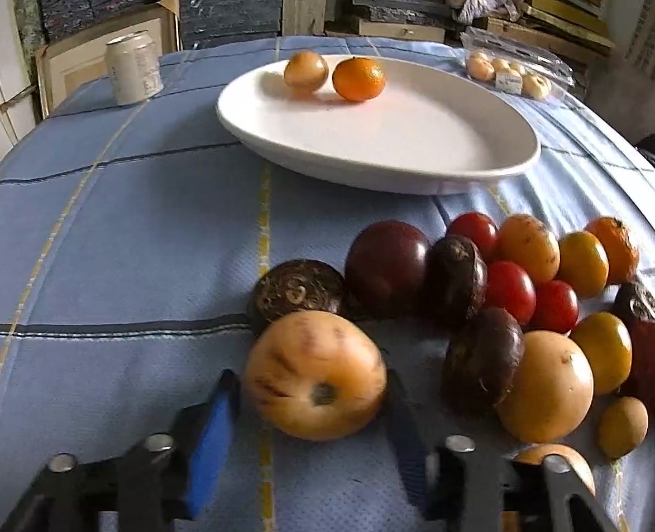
The distance between the camera and the white oval plate at pixel (x=421, y=156) comes out to 0.236 m.
The real-world distance between point (x=549, y=51) and the pale can at pixel (x=133, y=68) is approximately 1.500 m.
The real-world distance between the large tan fruit at pixel (x=316, y=375) and the white oval plate at pixel (x=421, y=156) is approximately 0.194 m.
Measured from the camera, the pale can at pixel (x=133, y=68) is 0.301 m away.
The large tan fruit at pixel (x=316, y=375) is at a depth of 0.096 m.
In this image, the depth of point (x=520, y=408) is roughly 0.102 m.
